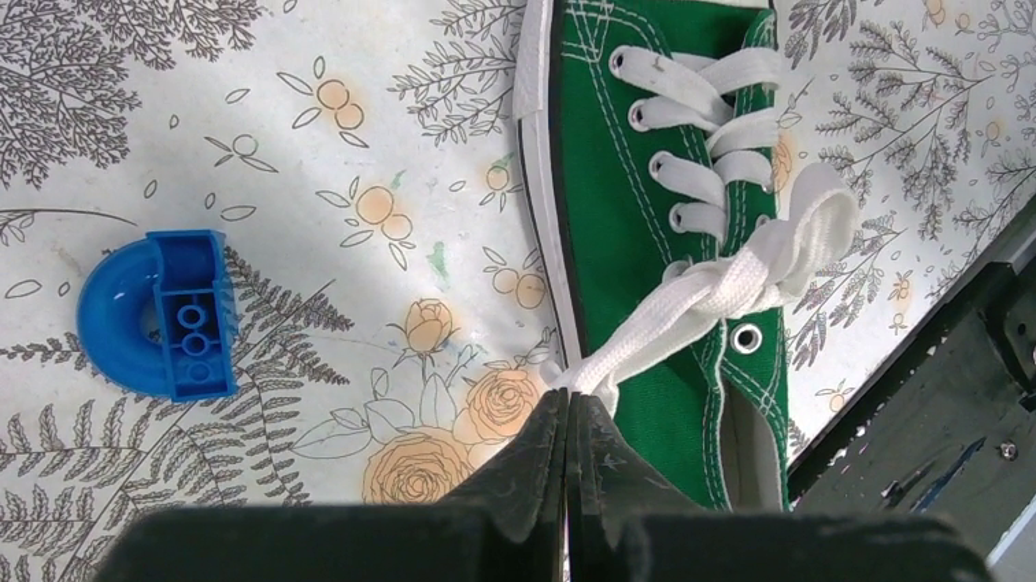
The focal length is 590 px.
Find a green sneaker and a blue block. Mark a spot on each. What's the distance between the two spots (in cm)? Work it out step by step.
Green sneaker: at (684, 326), depth ≈ 15.6 cm
Blue block: at (163, 273), depth ≈ 16.5 cm
Gap across the image ≈ 14.6 cm
Depth gap = 16.5 - 15.6 = 0.9 cm
Distance = √(gap across the image² + depth gap²) = √(14.6² + 0.9²) = 14.6 cm
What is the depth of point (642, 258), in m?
0.192
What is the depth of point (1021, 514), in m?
0.325
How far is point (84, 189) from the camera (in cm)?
17.0
